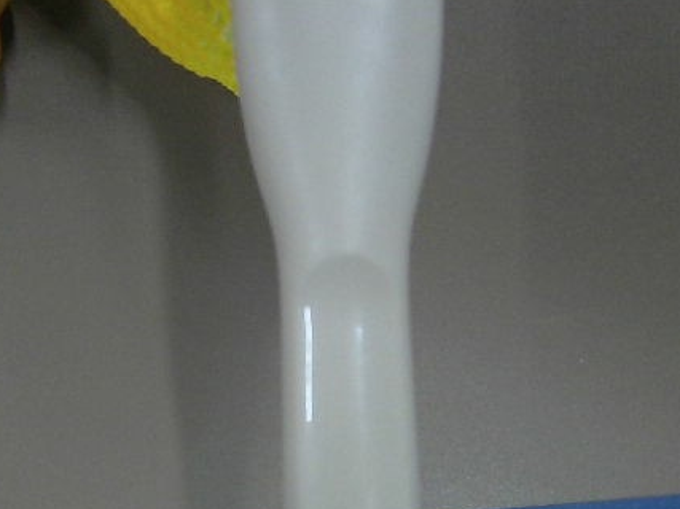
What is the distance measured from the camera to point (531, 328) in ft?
0.914

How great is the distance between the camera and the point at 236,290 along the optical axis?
0.866ft

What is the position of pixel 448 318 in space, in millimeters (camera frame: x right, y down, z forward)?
(40, 24, 275)

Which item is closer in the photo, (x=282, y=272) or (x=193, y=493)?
(x=282, y=272)

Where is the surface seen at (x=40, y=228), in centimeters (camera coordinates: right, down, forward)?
(-10.5, -0.9, 25.3)

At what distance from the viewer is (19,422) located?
0.262 meters

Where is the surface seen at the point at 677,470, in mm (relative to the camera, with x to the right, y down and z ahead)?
(132, 84, 293)

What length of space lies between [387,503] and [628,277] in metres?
0.198

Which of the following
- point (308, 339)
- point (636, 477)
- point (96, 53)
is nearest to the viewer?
point (308, 339)

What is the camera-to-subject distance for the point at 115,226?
256 millimetres

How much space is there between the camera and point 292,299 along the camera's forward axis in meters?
0.115

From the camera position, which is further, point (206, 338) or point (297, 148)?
point (206, 338)

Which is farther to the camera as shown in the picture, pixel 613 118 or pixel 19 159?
pixel 613 118

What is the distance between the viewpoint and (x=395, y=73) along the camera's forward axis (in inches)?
4.56

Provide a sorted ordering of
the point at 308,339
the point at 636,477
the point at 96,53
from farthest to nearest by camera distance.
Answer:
the point at 636,477 > the point at 96,53 > the point at 308,339

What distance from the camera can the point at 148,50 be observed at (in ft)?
0.818

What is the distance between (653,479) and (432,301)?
115mm

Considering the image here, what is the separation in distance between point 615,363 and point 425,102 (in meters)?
0.198

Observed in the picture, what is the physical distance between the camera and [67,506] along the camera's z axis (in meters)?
0.268

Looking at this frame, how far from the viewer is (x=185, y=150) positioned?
0.255 m

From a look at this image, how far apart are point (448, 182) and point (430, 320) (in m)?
0.051

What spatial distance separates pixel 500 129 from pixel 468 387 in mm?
95
